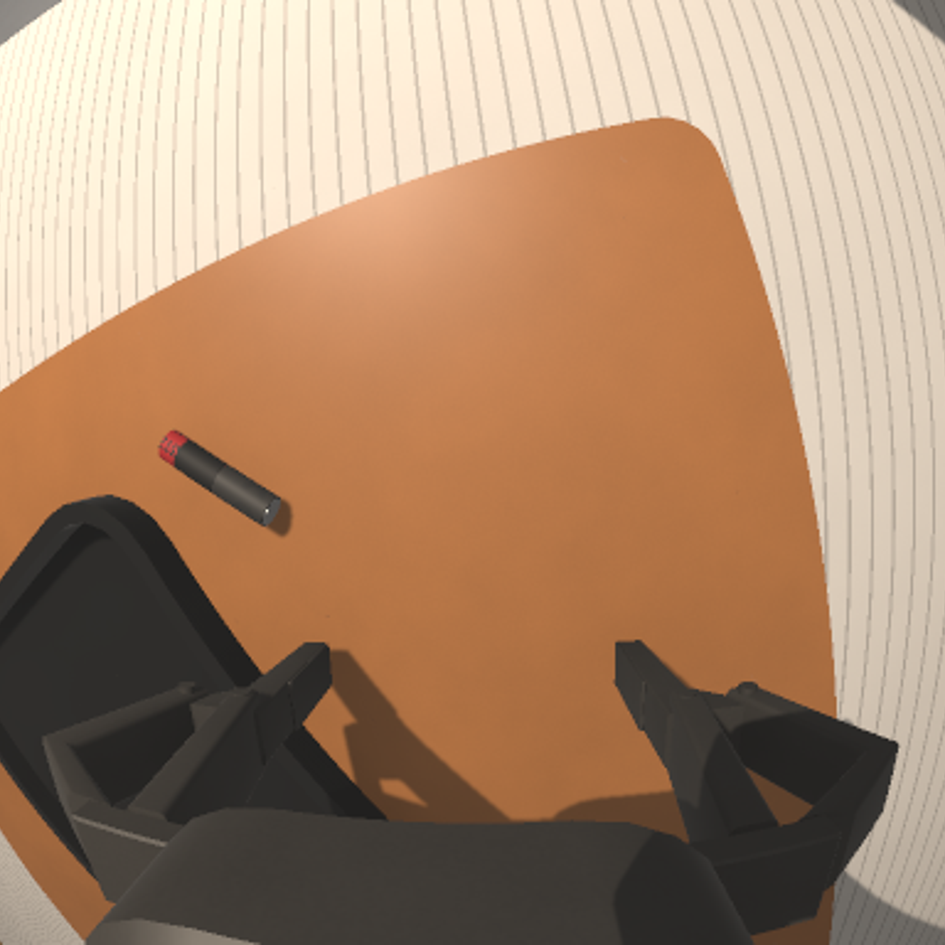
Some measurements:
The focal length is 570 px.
Considering the battery and the tray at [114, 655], the one nearest the gripper tips turns out to be the battery.
Considering the spot at [23, 714] and the spot at [495, 813], the one nearest the gripper tips turns out to be the spot at [495, 813].
From the fingertips, the distance to the spot at [362, 722] comes to 4.8 centimeters.
